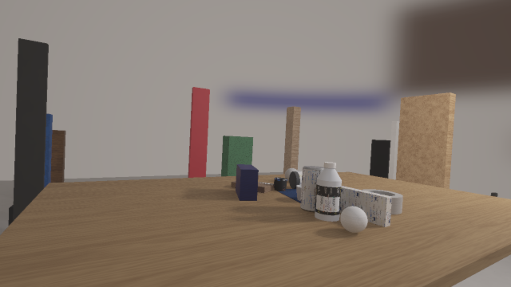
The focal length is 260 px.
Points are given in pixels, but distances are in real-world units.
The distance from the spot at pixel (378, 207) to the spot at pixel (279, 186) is 40 centimeters.
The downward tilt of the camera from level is 1 deg.
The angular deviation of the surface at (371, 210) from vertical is 0 deg.
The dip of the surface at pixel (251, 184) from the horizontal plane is 90 deg.
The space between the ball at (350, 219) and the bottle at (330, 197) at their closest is 5 centimeters.
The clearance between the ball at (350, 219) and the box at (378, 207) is 7 centimeters.
